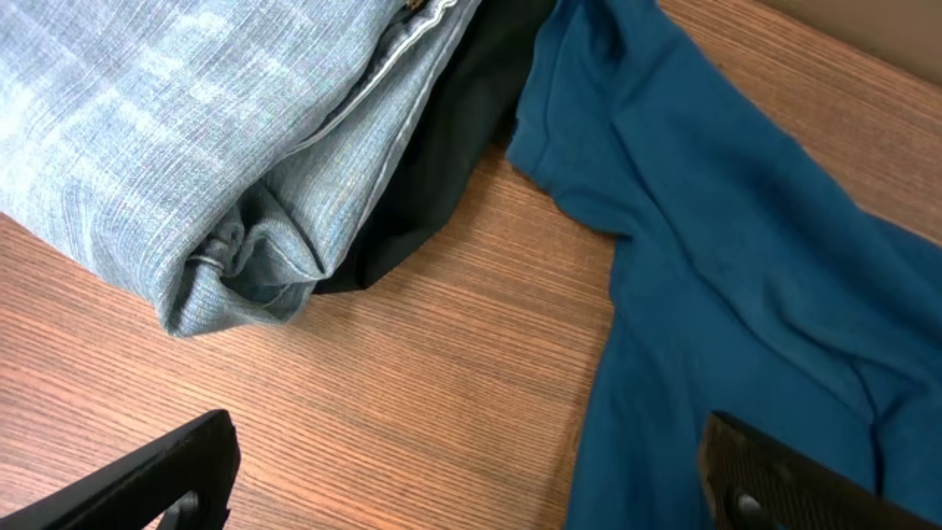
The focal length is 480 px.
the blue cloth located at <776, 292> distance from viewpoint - 282 millimeters
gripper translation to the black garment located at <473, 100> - 1 millimeter right, 41 millimeters up and 181 millimeters forward
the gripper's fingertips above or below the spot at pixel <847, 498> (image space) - above
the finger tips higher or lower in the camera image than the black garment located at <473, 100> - lower
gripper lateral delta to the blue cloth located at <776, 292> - 182 millimeters right
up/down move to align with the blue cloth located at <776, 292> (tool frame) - 66 millimeters down
